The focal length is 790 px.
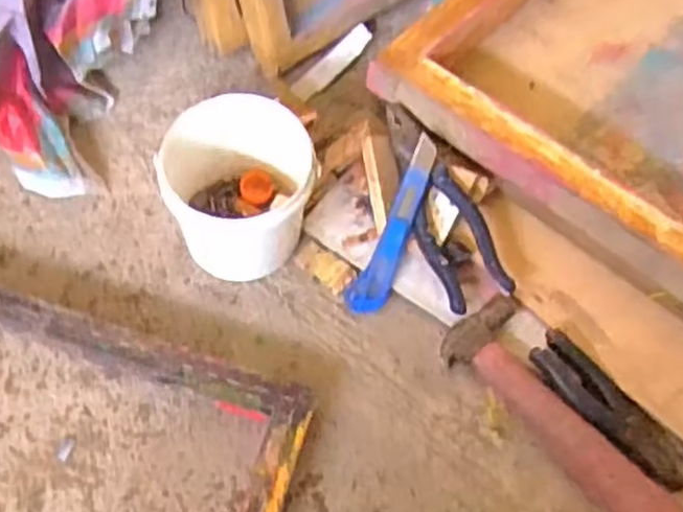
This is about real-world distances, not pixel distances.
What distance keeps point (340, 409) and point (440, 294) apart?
136 mm

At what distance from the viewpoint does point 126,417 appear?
0.632m

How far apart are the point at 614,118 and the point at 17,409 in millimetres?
611

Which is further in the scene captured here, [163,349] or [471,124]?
[471,124]

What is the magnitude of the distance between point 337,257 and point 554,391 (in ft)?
0.686

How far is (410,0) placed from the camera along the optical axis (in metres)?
0.840

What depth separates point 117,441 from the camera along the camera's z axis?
0.621 m

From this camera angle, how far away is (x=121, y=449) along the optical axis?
619mm

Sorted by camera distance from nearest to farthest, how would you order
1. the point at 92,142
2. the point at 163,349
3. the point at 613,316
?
the point at 163,349
the point at 613,316
the point at 92,142

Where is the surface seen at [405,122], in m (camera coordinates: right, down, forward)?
(0.056, -0.119, 0.714)

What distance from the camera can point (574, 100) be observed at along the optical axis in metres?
0.789

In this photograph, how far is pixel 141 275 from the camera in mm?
692

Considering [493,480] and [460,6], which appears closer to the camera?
[493,480]

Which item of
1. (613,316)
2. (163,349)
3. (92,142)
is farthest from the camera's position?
(92,142)

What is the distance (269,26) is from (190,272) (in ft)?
0.823

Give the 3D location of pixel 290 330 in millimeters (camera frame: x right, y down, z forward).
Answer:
(-45, 65, 680)

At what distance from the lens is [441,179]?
0.695m

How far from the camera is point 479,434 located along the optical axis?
0.652m

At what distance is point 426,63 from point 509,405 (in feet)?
0.983

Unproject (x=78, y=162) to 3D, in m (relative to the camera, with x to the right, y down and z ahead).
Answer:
(-0.247, -0.088, 0.716)

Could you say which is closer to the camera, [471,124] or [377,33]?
[471,124]

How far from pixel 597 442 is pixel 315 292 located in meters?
0.253

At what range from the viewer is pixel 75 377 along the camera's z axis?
64.1cm
